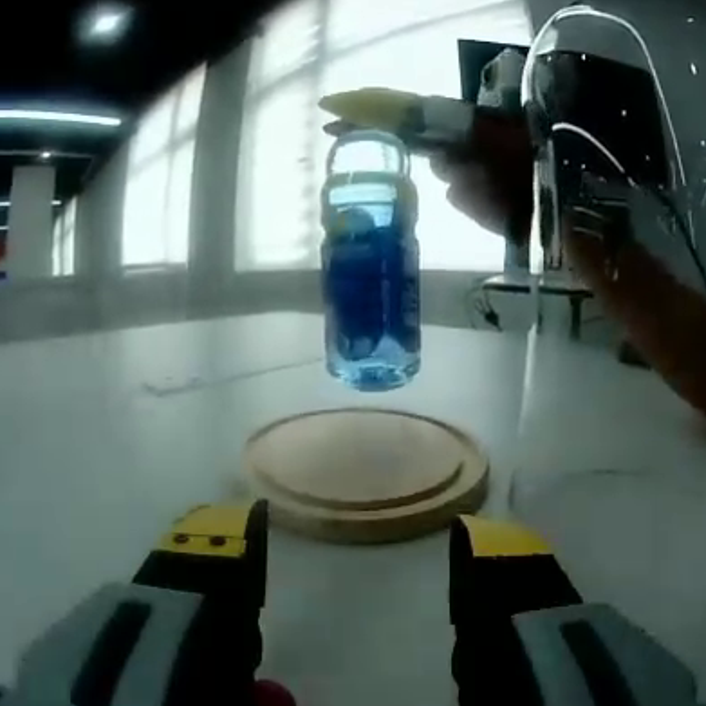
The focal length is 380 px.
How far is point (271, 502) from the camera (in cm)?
18.8
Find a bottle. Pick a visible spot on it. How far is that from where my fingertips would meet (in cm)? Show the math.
Where the fingertips would meet: at (360, 492), depth ~ 12.4 cm
Bottle: at (369, 199), depth ~ 22.7 cm
Ahead = object depth - fingertip depth = 22.7 - 12.4 = 10.3 cm
Right of the fingertips ~ 0.3 cm
Down from the fingertips ~ -14.1 cm
Straight-line distance = sqrt(ahead**2 + right**2 + down**2) = sqrt(10.3**2 + 0.3**2 + (-14.1)**2) = 17.5 cm
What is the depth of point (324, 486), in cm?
19.9
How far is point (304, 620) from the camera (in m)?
0.121
